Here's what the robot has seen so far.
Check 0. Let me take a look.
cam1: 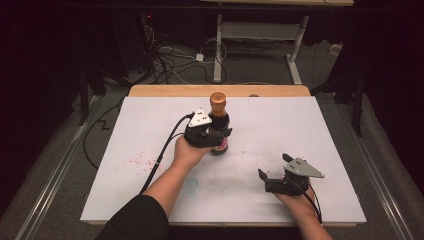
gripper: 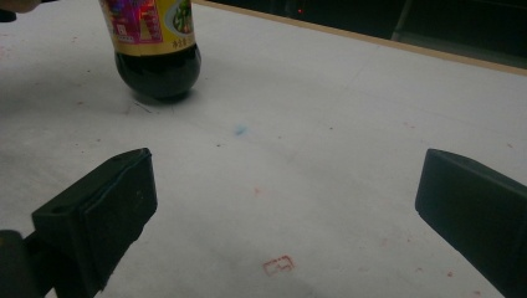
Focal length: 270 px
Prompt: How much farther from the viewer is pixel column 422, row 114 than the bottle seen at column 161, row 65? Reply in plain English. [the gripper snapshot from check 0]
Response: Approximately 4.6 centimetres.

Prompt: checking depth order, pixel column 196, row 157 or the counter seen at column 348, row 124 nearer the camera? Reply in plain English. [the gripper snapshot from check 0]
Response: That's pixel column 196, row 157.

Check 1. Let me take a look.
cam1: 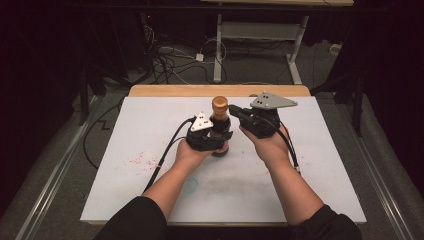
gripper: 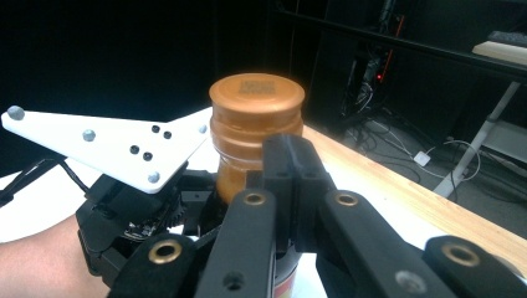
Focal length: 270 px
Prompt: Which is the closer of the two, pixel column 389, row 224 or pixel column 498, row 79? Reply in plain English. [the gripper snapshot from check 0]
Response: That's pixel column 389, row 224.

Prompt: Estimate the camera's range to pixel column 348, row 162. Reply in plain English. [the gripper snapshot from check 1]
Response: It's 49.0 centimetres away.

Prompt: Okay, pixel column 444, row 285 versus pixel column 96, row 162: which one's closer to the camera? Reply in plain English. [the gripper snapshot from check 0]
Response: Pixel column 444, row 285 is nearer the lens.

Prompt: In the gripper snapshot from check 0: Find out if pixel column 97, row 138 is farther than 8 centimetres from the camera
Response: yes

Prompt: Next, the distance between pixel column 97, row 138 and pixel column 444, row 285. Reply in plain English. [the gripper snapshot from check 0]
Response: Best guess: 22.3 centimetres.

